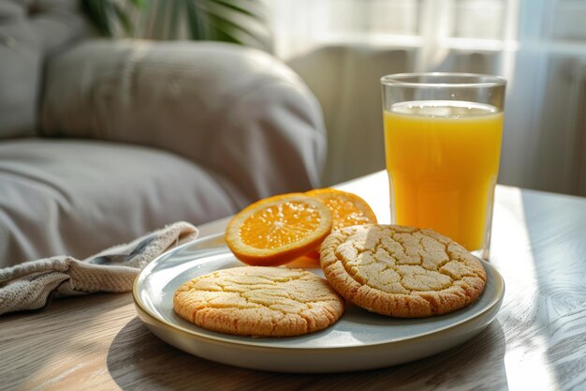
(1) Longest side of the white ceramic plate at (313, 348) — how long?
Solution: 17.8 centimetres
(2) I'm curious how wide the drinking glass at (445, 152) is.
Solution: 7.7 centimetres
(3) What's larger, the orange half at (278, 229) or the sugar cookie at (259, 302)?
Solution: The sugar cookie
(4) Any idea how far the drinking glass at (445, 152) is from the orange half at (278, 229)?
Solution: 13.3 centimetres
